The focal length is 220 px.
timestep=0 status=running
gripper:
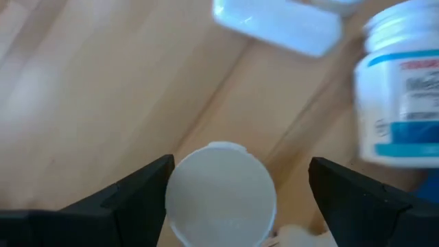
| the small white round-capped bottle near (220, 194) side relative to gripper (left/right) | left |
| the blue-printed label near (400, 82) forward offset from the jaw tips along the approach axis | 12 millimeters |
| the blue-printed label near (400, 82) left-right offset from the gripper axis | 78 millimeters to the right |
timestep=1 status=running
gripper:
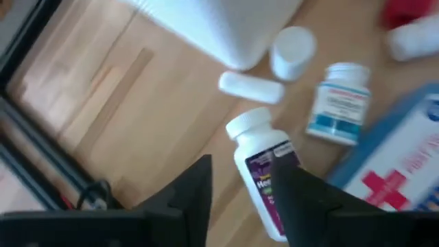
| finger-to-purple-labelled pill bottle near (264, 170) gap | 111 millimeters |
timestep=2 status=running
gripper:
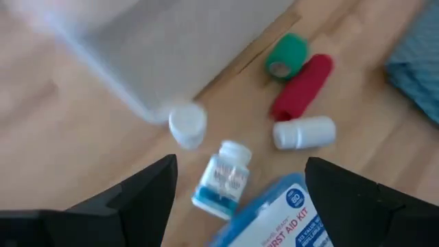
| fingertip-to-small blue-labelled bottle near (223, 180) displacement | 8 millimeters to the left, 88 millimeters down, 118 millimeters forward |
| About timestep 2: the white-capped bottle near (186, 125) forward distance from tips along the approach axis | 123 millimeters |
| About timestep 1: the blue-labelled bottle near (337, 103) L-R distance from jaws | 110 millimeters to the right |
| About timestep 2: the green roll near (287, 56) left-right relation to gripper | right |
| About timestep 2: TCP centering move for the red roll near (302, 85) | 100 millimeters to the right, 3 millimeters up |
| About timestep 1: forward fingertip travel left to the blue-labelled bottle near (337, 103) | 126 millimeters |
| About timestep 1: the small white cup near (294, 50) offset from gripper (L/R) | 59 millimeters to the right |
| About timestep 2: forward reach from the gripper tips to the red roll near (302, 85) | 209 millimeters |
